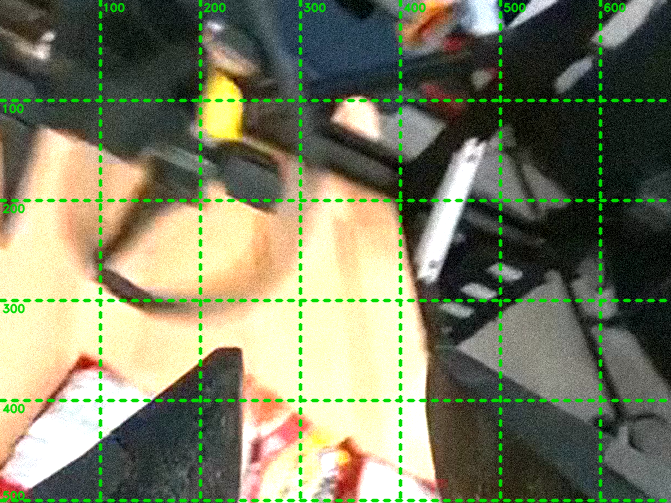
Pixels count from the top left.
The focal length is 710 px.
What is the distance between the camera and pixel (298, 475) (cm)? 45.8
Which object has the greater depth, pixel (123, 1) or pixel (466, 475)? pixel (123, 1)
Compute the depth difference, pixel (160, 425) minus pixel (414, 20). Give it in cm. -100.8
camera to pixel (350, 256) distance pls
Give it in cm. 71.1
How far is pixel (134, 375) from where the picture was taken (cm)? 47.7
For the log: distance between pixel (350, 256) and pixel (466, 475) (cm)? 62.1
